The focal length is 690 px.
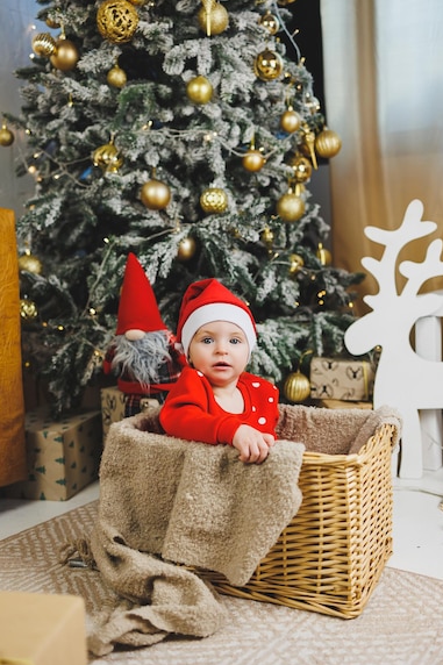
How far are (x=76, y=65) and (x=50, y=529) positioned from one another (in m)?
1.31

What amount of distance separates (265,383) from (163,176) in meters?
0.74

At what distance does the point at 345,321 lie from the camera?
2.00 meters

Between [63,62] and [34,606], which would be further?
[63,62]

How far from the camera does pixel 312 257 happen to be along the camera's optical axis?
2.16 meters

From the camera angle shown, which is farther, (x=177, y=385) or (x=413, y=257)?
(x=413, y=257)

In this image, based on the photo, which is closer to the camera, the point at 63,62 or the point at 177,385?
the point at 177,385

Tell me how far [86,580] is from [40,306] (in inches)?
41.3

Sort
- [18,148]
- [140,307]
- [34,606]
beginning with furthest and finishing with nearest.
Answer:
[18,148], [140,307], [34,606]

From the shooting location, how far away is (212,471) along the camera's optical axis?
45.3 inches

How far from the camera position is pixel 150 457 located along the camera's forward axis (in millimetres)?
1230

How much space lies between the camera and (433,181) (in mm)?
2292

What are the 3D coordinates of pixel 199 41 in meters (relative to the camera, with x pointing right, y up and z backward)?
(-0.06, 0.79, -1.86)

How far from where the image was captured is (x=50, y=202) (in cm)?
194

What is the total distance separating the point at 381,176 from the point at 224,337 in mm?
1242

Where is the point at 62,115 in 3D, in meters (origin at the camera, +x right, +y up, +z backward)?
(-0.46, 0.63, -2.00)

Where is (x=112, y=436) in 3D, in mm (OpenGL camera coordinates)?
(-202, -193, -1281)

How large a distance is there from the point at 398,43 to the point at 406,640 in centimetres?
191

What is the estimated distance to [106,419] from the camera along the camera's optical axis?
6.23 feet

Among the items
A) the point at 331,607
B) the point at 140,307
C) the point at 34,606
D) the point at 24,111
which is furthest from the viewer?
the point at 24,111

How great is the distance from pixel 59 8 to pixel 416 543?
1.74 meters

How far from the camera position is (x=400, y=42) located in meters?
2.29

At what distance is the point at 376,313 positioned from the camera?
1898 mm
